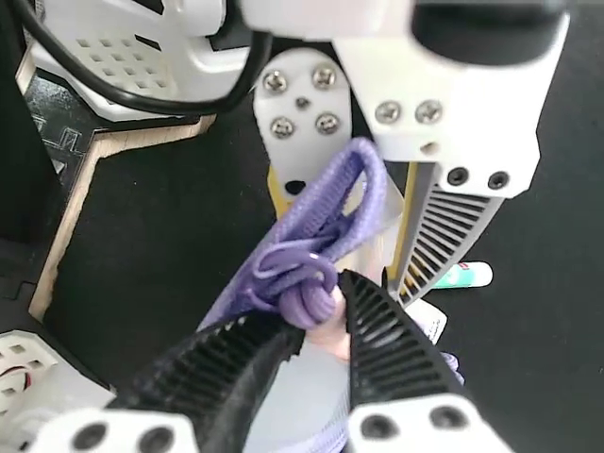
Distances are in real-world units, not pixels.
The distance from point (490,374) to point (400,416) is 0.35 m.
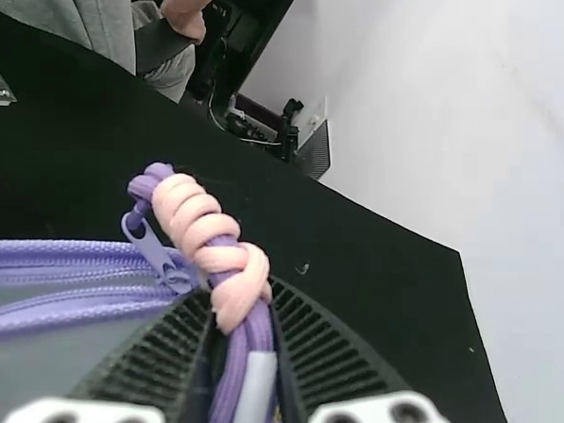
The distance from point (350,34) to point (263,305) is 1.74 m.
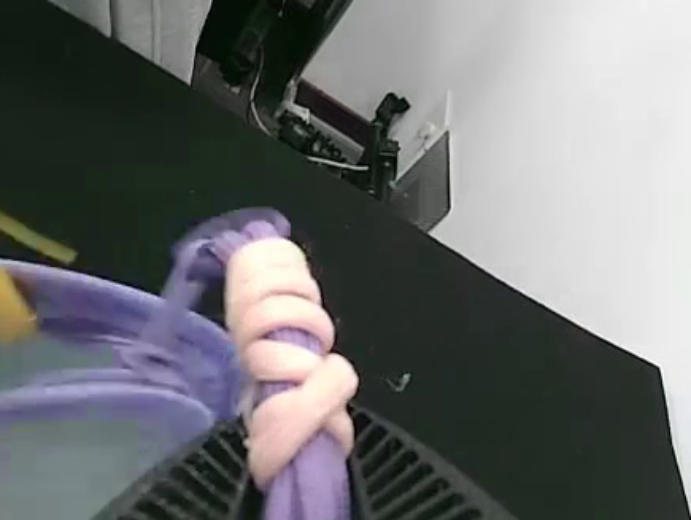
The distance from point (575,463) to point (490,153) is 0.92 m.
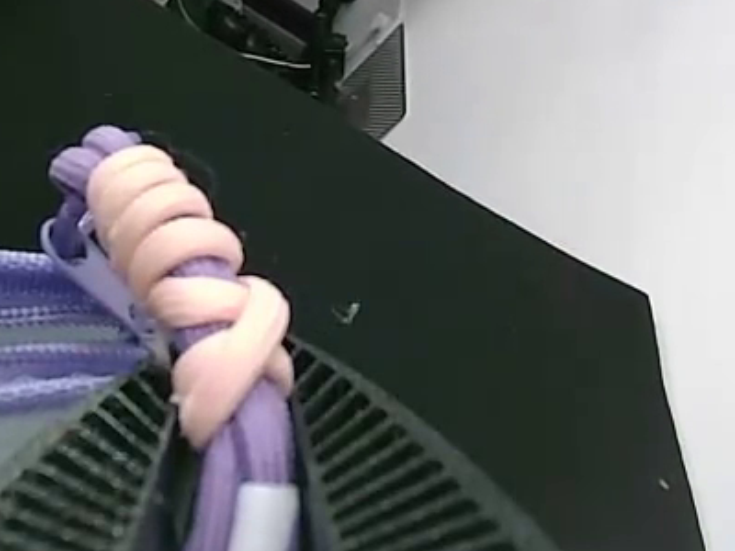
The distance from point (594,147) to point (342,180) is 0.51 m.
